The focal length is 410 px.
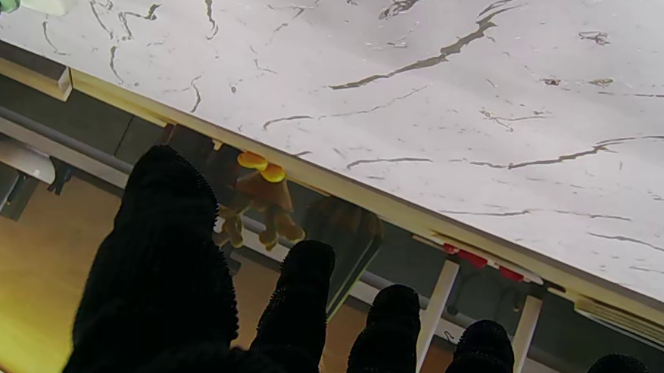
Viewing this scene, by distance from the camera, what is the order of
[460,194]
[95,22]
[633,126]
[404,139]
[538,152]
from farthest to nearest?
[95,22]
[460,194]
[404,139]
[538,152]
[633,126]

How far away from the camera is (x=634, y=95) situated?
0.137 meters

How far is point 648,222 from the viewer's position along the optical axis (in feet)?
0.689

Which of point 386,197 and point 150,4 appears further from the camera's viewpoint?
point 386,197

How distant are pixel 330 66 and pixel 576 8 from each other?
130 millimetres

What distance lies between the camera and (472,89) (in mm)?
180

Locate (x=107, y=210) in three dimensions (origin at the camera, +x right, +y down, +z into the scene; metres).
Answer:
(-0.399, 0.044, 0.777)

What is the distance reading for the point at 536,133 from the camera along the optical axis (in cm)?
18.7

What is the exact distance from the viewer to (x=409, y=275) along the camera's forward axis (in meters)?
0.631

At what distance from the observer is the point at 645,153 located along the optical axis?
0.531 feet

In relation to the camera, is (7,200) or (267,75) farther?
(7,200)

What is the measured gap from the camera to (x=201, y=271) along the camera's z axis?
0.238 ft

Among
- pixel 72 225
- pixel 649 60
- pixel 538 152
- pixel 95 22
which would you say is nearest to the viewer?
pixel 649 60

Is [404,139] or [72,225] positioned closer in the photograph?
[404,139]

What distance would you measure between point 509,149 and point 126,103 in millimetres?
763

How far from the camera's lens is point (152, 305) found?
0.216 feet

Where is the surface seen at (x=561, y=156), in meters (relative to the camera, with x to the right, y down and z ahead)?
(0.113, -0.014, 0.194)

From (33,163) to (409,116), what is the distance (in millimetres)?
833

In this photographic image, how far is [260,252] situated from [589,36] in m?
0.630

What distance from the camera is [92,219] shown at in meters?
0.777

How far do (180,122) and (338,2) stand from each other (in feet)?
2.174

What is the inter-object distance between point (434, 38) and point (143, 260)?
0.447ft

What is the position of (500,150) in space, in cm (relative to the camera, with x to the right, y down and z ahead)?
(9.2, -2.0, 21.9)
